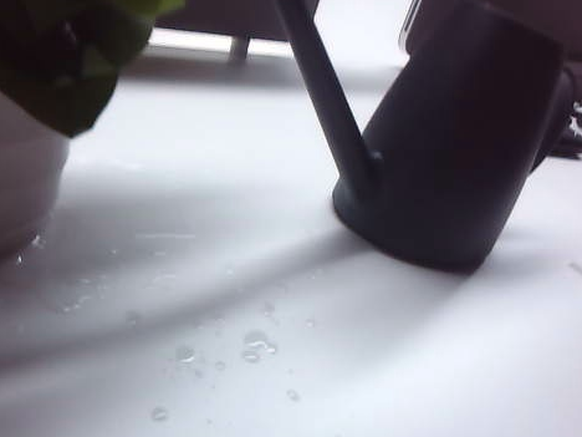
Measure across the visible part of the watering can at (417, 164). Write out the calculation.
True size ≈ 15.4 cm
Edges: (413, 262), (422, 44)
Size in pixels = √((422 − 413)² + (262 − 44)²) = 218 px
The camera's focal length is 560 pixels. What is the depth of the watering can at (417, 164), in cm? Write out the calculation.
Depth = focal length × true size ÷ size in pixels = 560 × 15.4 ÷ 218 = 39.6 cm
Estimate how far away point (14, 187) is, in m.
0.284
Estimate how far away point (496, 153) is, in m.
0.393
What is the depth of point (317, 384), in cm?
30.6
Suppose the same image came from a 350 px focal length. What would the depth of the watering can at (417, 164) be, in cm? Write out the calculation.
Depth = focal length × true size ÷ size in pixels = 350 × 15.4 ÷ 218 = 24.7 cm
